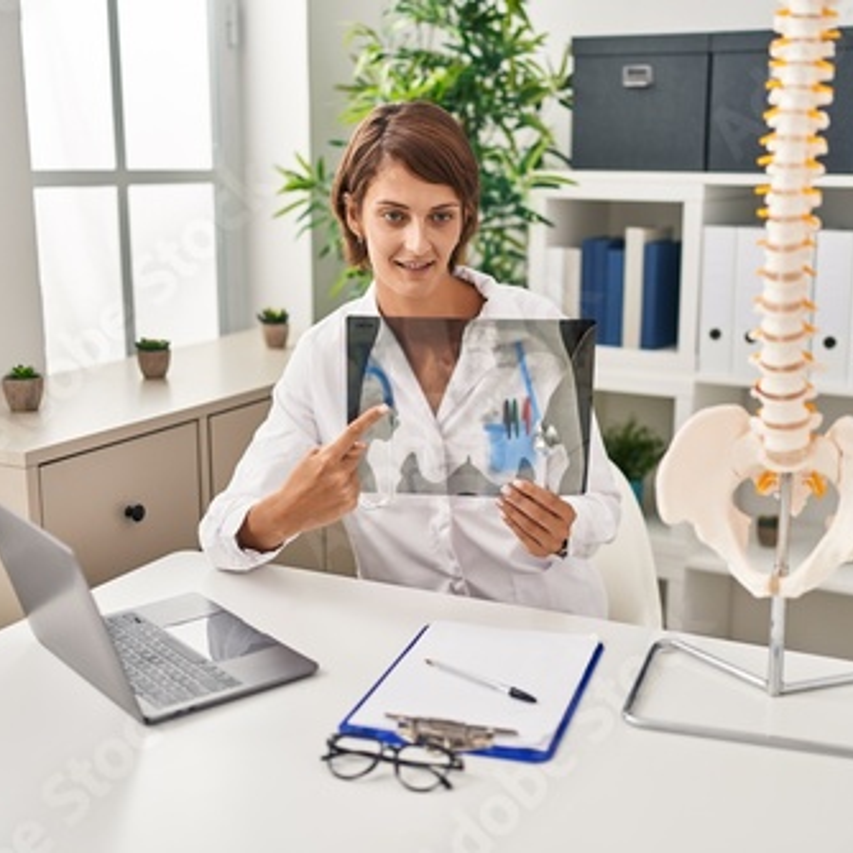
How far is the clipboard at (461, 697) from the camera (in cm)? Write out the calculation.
Endpoints: (338, 730), (602, 644)
Physical size ≈ 30.1 cm
Apparent size = √((602 - 338)² + (730 - 644)²) = 278 px
Focal length ≈ 1160 px
Depth = focal length · physical size / apparent size = 1160 · 30.1 / 278 = 125.6 cm
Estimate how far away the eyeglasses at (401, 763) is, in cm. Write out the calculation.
Endpoints: (325, 748), (463, 771)
Physical size ≈ 13.4 cm
Apparent size = √((463 - 325)² + (771 - 748)²) = 140 px
Depth = focal length · physical size / apparent size = 1160 · 13.4 / 140 = 111.0 cm
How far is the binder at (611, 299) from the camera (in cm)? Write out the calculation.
Endpoints: (613, 241), (610, 345)
Physical size ≈ 24.5 cm
Apparent size = √((613 - 610)² + (345 - 241)²) = 104 px
Depth = focal length · physical size / apparent size = 1160 · 24.5 / 104 = 273.3 cm
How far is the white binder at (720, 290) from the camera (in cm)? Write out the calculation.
Endpoints: (720, 226), (713, 374)
Physical size ≈ 33.0 cm
Apparent size = √((720 - 713)² + (374 - 226)²) = 148 px
Depth = focal length · physical size / apparent size = 1160 · 33.0 / 148 = 258.6 cm
